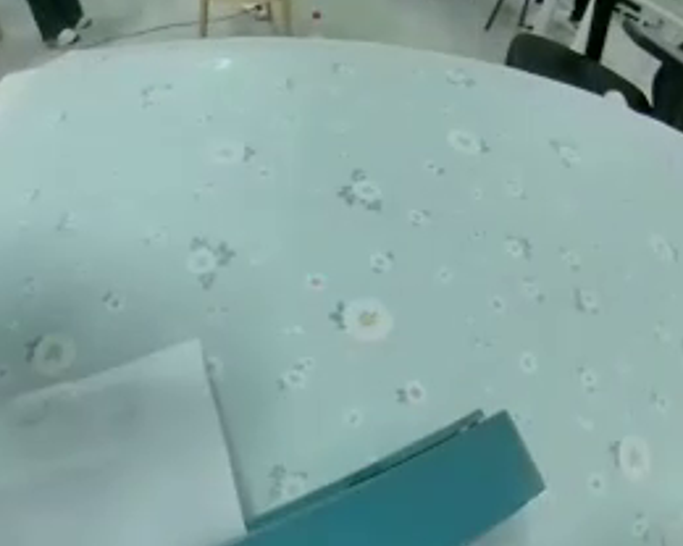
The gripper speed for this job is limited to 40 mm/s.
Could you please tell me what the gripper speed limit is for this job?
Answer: The gripper speed limit is 40 mm/s.
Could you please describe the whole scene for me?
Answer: A pale blue-green surface with a pattern of white flowers and grey leaves fills most of the view. A plain white, flat-looking item is at the lower left, and a teal object with straight edges reaches in from the bottom. Beyond the table there is a light floor, with dark chairs at the upper right and part of a person's legs at the upper left.
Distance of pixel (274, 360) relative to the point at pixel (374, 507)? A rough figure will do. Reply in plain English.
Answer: Straight-line distance, the point at pixel (374, 507) to pixel (274, 360): 0.08 m.
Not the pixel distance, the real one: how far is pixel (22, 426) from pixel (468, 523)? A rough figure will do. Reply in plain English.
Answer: As the crow flies, pixel (22, 426) to pixel (468, 523) is 0.18 m.
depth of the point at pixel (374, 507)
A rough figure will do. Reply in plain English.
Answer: The z-distance from the camera to the point at pixel (374, 507) is 0.10 m.
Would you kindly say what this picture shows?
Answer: It shows a view over a table with a floral covering, with a white item and a teal object near the bottom edge and part of a room behind.
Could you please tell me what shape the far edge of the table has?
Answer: The far edge of the table is curved.
